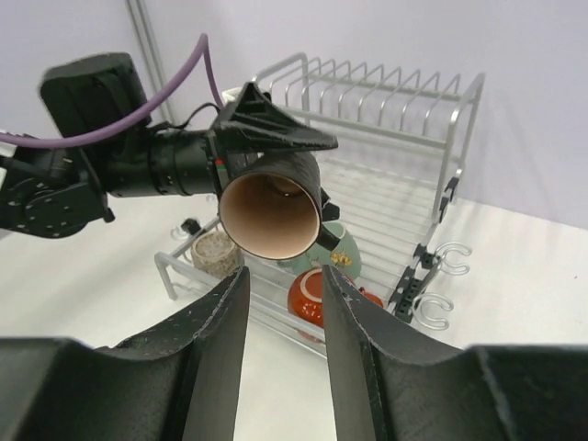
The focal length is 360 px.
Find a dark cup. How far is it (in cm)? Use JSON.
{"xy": [270, 207], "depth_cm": 26.0}
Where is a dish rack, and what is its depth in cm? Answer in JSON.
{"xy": [397, 188], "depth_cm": 70.4}
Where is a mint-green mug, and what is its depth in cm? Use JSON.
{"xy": [345, 257], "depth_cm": 45.7}
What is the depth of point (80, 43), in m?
0.740
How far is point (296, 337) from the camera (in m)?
0.461
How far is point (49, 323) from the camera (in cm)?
50.9
